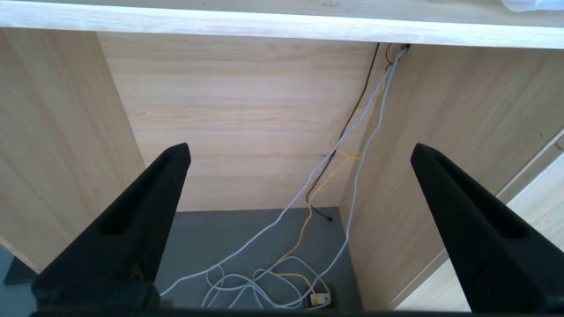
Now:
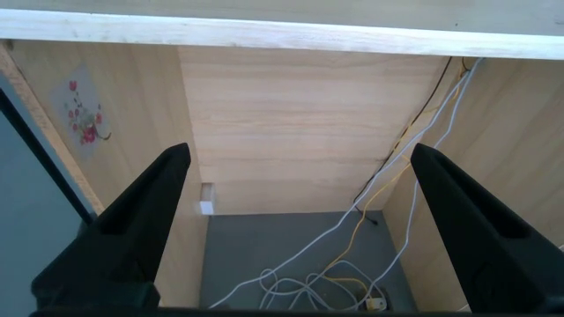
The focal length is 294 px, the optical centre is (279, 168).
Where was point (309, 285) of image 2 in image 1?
[255, 281]
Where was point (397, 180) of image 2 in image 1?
[346, 176]
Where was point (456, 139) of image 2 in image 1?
[386, 134]
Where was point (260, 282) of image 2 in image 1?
[206, 277]
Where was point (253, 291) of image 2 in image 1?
[198, 287]
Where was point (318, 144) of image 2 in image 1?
[259, 140]
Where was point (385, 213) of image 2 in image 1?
[340, 210]
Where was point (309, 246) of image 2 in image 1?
[260, 242]
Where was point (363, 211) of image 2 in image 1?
[319, 208]
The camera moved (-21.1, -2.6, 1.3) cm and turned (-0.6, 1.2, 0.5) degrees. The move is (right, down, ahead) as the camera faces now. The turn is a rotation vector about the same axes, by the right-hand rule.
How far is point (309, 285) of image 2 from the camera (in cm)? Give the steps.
Match in image 1: (255, 281)
Lens distortion: small
Without the rotation = (255, 281) rotated by (0.6, -1.2, -0.5) degrees = (250, 278)
Shift in x = 250 - 309 = -59 px
Pixels from centre = 250 - 279 = -29 px
Depth = (focal length · move right - pixels from centre · move ahead) / shift = (294 · (-21.1) - (-29) · 1.3) / (-59) = (-6203.4 - (-37.7)) / (-59) = -6165.7 / (-59) = 104.5 cm
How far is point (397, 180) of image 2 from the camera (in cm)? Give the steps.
Match in image 1: (346, 176)
Lens distortion: small
Without the rotation = (346, 176) rotated by (0.6, -1.2, -0.5) degrees = (340, 172)
Shift in x = 340 - 397 = -57 px
Pixels from centre = 340 - 279 = 61 px
Depth = (focal length · move right - pixels from centre · move ahead) / shift = (294 · (-21.1) - 61 · 1.3) / (-57) = (-6203.4 - 79.3) / (-57) = -6282.7 / (-57) = 110.2 cm
